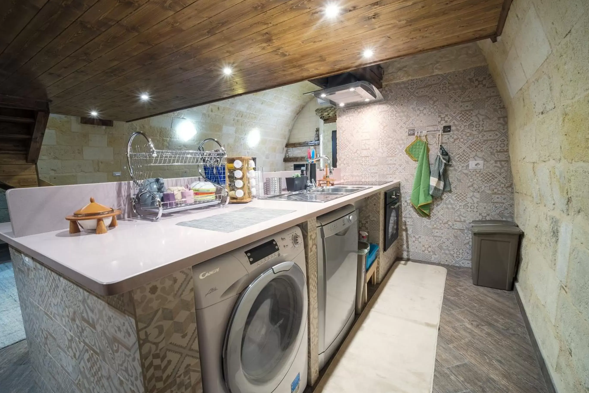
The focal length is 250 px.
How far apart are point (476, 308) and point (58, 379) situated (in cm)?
270

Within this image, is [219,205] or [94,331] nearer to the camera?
[94,331]

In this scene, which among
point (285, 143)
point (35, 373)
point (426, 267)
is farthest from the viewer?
point (285, 143)

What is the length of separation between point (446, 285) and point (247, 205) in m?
2.13

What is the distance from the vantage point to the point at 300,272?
3.73ft

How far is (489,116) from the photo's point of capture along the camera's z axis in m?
2.65

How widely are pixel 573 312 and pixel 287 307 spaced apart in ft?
4.00

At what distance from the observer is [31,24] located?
1732 millimetres

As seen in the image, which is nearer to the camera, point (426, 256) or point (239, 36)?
point (239, 36)

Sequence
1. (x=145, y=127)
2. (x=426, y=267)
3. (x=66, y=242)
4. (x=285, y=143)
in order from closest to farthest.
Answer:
(x=66, y=242) → (x=426, y=267) → (x=145, y=127) → (x=285, y=143)

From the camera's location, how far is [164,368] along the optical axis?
634 mm

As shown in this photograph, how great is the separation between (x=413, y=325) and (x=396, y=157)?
1.98m

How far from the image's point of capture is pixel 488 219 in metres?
2.73

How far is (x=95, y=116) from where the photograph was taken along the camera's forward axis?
396cm

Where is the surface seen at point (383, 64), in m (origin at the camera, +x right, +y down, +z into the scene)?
(1.08, -1.60, 3.11)

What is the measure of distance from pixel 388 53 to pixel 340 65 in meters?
0.47

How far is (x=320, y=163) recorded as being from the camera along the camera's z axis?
20.1ft

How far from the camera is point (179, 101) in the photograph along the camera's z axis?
148 inches

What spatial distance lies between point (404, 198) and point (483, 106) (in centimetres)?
124

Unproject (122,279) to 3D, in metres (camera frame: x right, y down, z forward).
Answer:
(-0.37, 0.18, 0.54)

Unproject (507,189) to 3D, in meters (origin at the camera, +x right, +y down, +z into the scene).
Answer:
(2.20, -0.07, 2.63)

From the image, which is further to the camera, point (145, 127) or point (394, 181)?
point (145, 127)

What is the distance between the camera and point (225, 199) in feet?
5.33
